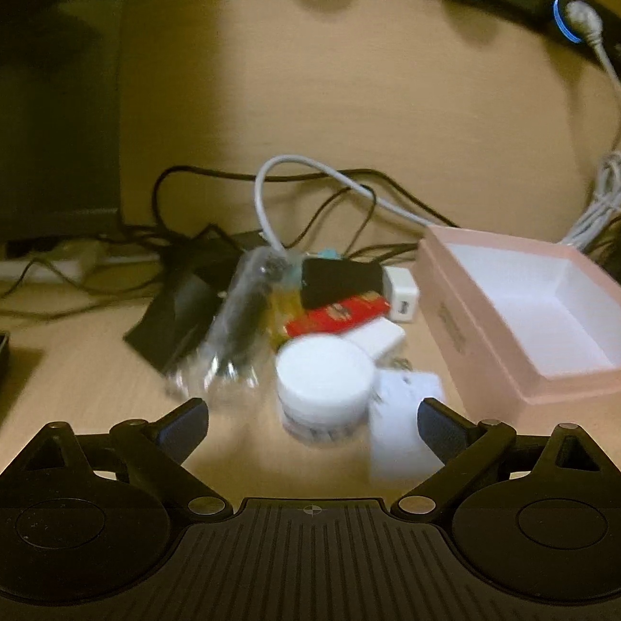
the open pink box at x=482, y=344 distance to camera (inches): 8.2
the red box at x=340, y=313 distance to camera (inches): 9.4
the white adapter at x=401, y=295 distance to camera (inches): 10.8
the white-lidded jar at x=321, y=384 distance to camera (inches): 6.8
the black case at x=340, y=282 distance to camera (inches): 10.5
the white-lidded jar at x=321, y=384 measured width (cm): 5.1
